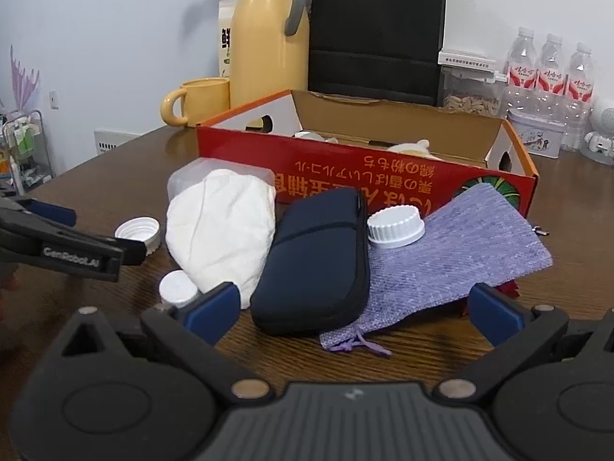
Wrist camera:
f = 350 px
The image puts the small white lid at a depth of 206 mm.
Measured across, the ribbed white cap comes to 39 mm.
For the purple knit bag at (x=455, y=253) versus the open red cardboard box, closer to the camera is the purple knit bag.
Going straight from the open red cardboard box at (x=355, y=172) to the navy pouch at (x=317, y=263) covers 119 mm.
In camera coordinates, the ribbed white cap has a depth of 235 mm.
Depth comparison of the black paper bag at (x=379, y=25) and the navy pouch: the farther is the black paper bag.
